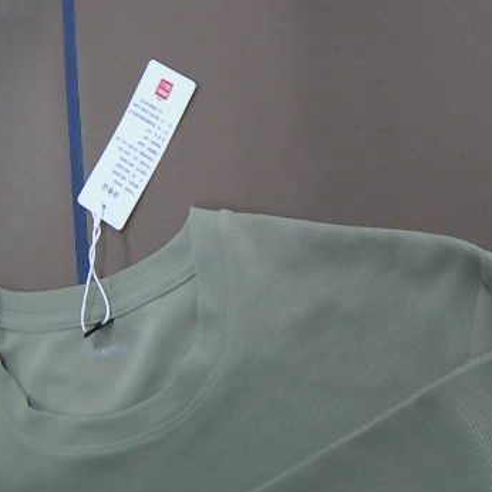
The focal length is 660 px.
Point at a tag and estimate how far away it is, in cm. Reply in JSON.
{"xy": [121, 175], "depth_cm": 40.5}
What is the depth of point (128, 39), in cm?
41.4
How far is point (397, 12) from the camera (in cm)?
34.6
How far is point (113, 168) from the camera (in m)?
0.407
